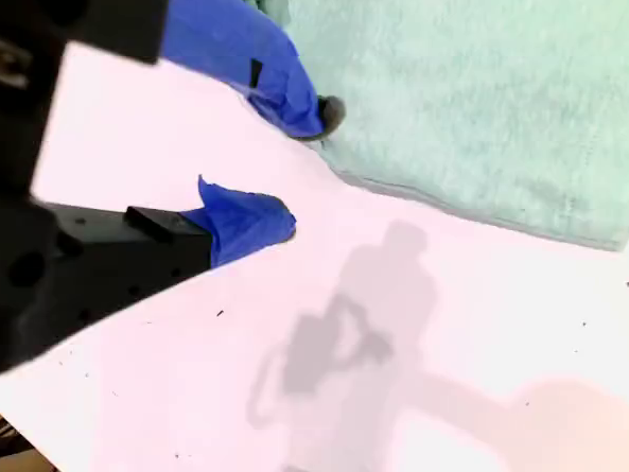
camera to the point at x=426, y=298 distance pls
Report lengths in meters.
0.145 meters
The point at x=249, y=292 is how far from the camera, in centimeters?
19.3 centimeters
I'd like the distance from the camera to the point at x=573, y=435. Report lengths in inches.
4.6 inches
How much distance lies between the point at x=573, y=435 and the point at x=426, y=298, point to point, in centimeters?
5.7 centimeters
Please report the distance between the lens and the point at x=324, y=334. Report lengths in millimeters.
168 millimeters
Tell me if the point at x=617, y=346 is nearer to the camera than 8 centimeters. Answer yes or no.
no
